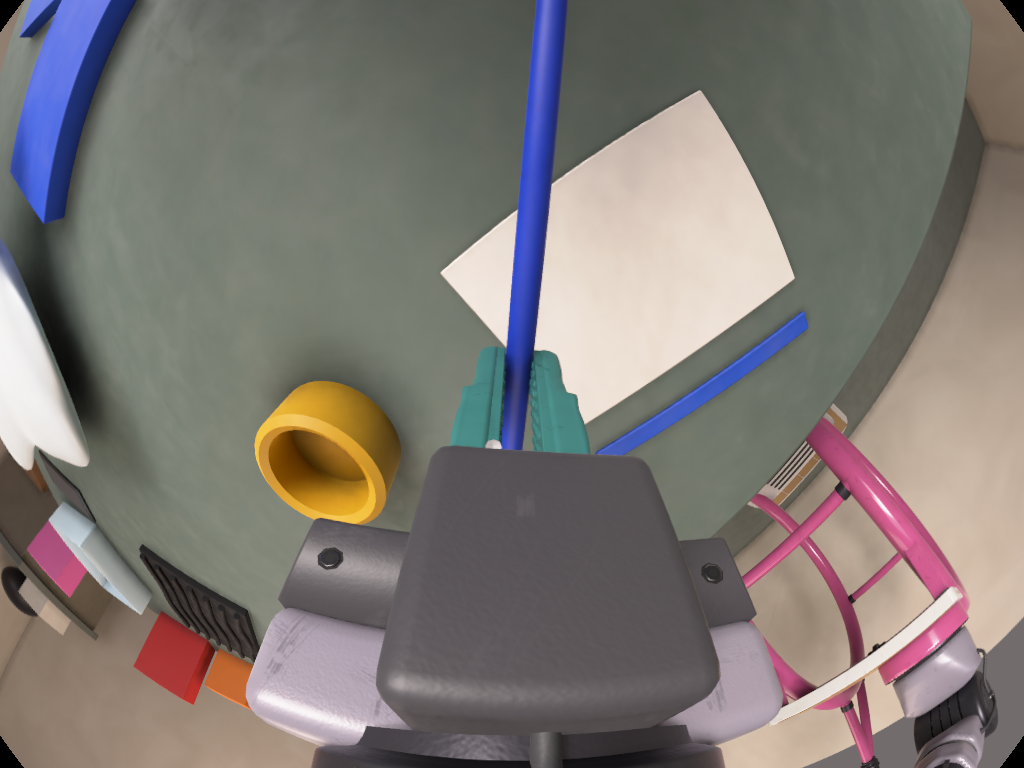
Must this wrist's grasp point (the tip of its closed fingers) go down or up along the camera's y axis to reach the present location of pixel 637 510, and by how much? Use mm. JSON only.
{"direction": "down", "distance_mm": 24}

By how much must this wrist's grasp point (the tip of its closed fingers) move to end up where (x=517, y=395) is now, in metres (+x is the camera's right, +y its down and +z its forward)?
(0.000, 0.013, -0.006)

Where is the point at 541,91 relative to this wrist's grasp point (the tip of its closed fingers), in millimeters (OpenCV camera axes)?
(8, -95, -65)

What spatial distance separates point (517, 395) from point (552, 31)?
149 mm

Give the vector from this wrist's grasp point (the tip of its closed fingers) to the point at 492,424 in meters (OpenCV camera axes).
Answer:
(-0.009, 0.021, -0.057)

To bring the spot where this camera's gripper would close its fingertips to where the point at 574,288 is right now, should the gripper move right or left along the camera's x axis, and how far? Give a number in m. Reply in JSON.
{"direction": "right", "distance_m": 0.039}

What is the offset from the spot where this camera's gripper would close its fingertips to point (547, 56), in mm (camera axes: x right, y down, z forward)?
(10, -107, -72)

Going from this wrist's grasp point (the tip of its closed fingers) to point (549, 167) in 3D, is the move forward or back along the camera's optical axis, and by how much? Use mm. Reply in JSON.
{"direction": "back", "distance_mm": 50}

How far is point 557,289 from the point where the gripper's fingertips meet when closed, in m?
0.095

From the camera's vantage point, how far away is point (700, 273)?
23.2 centimetres

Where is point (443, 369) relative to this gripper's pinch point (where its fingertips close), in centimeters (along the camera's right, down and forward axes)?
(-5.3, -0.2, 10.6)

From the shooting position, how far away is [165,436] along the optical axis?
32.0 centimetres

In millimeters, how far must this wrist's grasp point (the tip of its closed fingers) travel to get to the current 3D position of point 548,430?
62

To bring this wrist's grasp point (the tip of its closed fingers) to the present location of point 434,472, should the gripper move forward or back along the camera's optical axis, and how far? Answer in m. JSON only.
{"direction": "back", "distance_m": 0.123}

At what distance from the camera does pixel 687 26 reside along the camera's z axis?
0.485 ft

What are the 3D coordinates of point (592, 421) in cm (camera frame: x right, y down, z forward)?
(6.5, 3.0, 29.5)

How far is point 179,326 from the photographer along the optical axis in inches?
9.98

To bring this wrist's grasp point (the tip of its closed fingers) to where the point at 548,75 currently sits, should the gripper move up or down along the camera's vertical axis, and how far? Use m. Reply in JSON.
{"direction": "up", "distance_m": 0.100}
